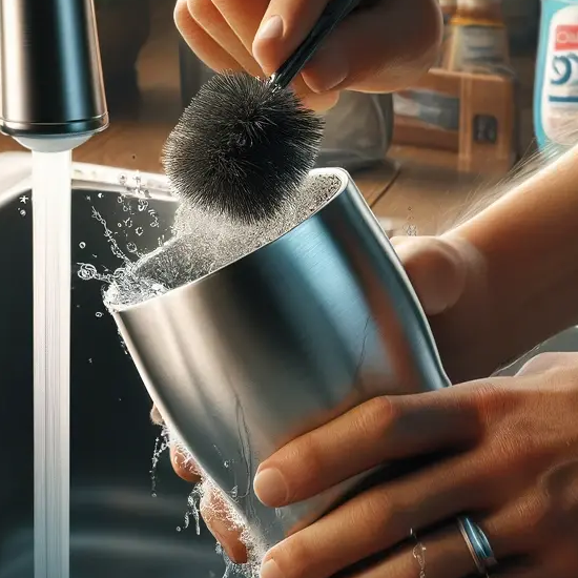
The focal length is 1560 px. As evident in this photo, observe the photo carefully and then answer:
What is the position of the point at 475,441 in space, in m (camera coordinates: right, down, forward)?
(0.07, 0.06, 0.57)

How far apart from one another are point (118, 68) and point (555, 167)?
66 cm

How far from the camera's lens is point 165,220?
1.10 metres

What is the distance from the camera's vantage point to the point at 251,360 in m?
0.50

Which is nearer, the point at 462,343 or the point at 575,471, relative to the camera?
the point at 575,471

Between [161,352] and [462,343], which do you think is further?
[462,343]

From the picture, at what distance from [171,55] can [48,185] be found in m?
0.81

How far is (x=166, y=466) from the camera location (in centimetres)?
109

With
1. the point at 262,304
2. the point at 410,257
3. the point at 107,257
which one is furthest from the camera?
the point at 107,257

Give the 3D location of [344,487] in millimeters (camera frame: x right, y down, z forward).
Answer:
(19, 69, 540)

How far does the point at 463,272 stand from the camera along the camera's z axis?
2.46 ft

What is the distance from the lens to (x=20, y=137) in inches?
26.0

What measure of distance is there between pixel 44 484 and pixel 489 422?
337mm

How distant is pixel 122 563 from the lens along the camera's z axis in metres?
1.05

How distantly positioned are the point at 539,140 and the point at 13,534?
0.50m

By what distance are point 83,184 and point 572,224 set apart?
455 mm

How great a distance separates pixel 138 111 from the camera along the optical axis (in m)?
1.38

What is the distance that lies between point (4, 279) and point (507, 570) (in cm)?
57

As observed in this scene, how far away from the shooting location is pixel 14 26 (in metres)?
0.66

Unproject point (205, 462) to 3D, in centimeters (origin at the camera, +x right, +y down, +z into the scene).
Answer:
(-3, 6, 55)

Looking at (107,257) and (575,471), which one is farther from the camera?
(107,257)

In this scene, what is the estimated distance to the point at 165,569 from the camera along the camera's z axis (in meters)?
1.05

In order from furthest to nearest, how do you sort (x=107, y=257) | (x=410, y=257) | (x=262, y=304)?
(x=107, y=257), (x=410, y=257), (x=262, y=304)
